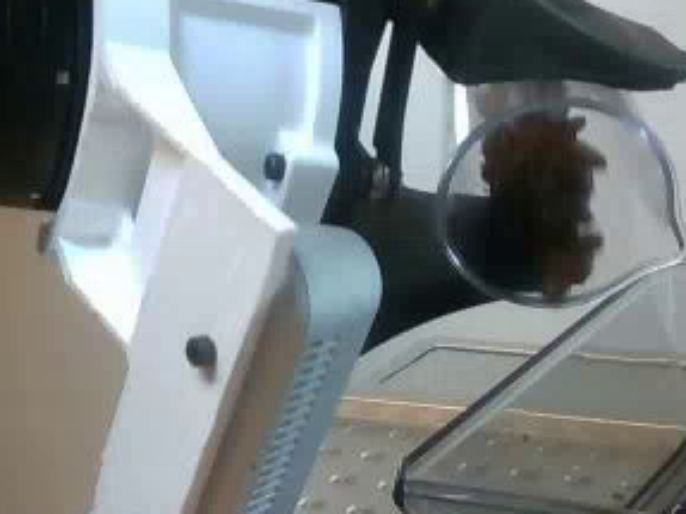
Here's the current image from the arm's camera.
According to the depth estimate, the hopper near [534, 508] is 299 millimetres from the camera.
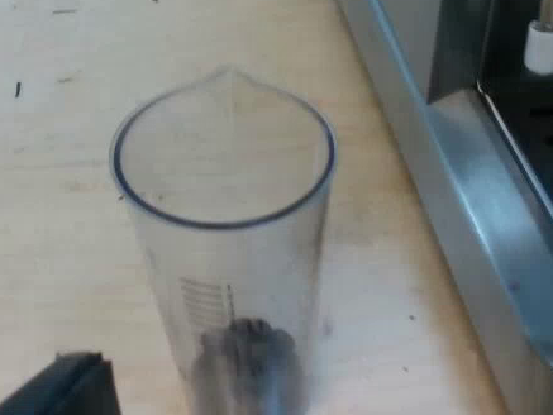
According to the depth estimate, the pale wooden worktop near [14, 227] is 319 millimetres from the camera.
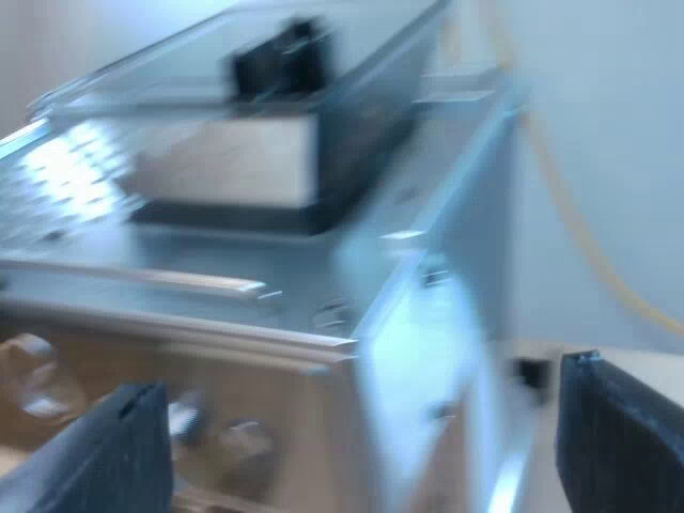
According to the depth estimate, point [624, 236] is 609 millimetres from the camera.
